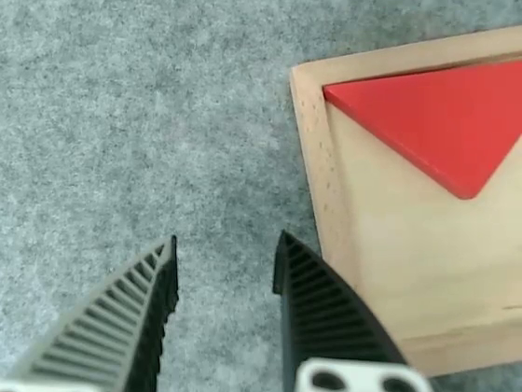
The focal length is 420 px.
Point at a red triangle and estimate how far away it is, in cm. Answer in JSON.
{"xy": [438, 119], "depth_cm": 16.0}
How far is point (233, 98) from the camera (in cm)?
17.4
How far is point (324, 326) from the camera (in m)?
0.091
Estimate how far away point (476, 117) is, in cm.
16.0
